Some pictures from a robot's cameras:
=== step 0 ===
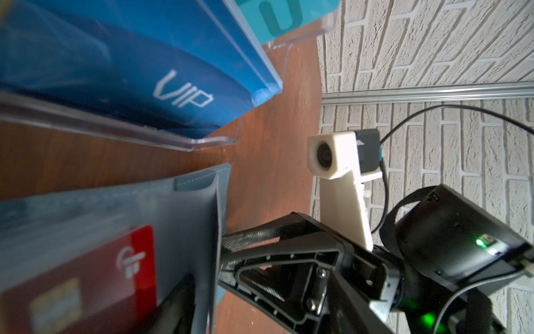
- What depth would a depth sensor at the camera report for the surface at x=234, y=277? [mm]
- Approx. 114mm.
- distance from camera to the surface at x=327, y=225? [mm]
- Approx. 171mm.
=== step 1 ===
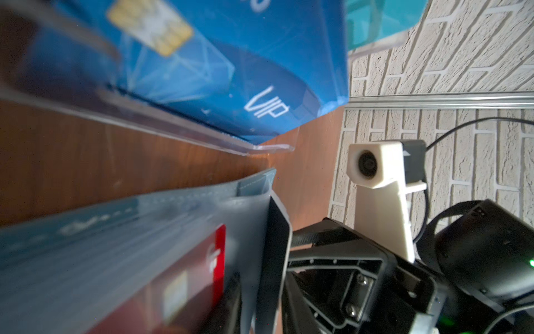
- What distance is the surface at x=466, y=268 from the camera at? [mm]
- Approx. 145mm.
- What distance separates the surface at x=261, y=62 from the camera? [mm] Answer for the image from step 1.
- Approx. 48mm.
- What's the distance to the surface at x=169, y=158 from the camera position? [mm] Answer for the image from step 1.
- Approx. 70mm.
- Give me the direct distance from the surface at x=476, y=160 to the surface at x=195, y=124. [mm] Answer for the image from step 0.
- Approx. 819mm.
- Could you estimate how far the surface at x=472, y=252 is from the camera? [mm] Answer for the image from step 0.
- Approx. 133mm.
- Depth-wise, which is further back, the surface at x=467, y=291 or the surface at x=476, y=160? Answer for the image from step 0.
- The surface at x=476, y=160.
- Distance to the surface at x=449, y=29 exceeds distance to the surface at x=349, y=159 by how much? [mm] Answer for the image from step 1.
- Approx. 260mm.
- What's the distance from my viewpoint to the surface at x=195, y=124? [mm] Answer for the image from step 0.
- Approx. 85mm.
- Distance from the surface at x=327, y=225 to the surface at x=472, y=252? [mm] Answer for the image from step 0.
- Approx. 98mm.
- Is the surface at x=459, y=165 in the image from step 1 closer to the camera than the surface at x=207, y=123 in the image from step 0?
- No.
